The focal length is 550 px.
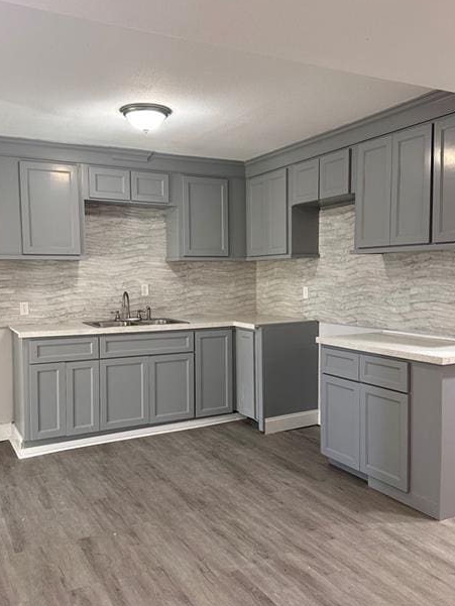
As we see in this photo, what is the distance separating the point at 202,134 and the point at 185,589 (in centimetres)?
309

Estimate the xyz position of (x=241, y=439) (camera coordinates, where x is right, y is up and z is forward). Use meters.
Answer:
(0.11, -1.11, 4.40)

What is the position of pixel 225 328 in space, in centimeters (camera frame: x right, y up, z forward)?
(-2, -22, 478)

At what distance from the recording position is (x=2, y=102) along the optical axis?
329cm

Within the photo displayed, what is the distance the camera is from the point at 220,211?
16.8ft

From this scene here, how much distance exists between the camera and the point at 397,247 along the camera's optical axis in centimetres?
354

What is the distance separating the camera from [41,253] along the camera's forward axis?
4.33 meters

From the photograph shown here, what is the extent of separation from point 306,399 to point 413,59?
3.08 m

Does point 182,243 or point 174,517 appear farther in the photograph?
point 182,243

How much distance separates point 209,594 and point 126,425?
2.22m

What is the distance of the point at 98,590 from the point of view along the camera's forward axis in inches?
91.6

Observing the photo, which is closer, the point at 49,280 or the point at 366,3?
the point at 366,3

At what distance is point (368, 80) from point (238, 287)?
286 cm

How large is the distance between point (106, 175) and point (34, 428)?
210 centimetres

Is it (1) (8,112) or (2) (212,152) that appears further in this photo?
(2) (212,152)

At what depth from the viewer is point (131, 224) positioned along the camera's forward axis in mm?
5002

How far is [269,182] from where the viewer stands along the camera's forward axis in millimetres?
4896

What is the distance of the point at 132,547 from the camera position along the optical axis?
2700mm

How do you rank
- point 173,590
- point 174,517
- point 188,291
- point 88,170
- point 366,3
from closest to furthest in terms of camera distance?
point 366,3 → point 173,590 → point 174,517 → point 88,170 → point 188,291

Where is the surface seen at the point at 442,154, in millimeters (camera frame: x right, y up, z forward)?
(1256, 866, 3234)

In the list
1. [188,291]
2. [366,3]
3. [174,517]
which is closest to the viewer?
[366,3]

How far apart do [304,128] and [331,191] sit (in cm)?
50

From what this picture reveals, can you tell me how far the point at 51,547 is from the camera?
2.70 m
